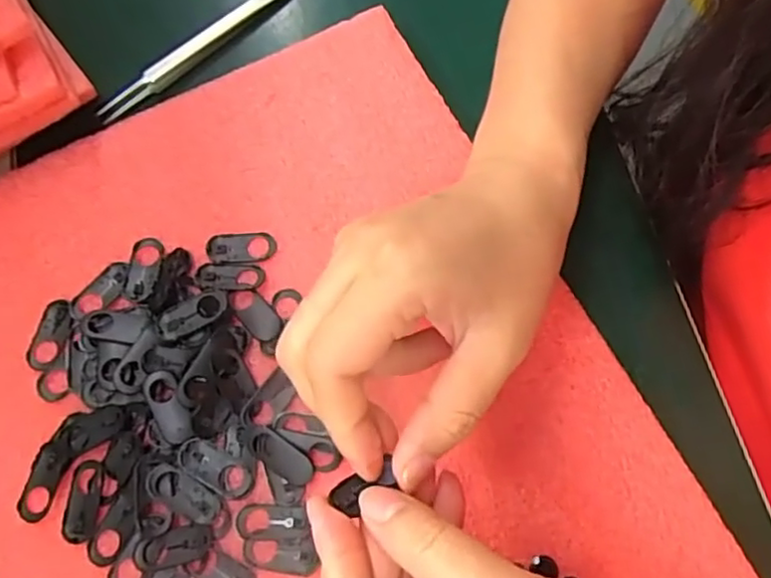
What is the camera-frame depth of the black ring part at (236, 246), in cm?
30.4
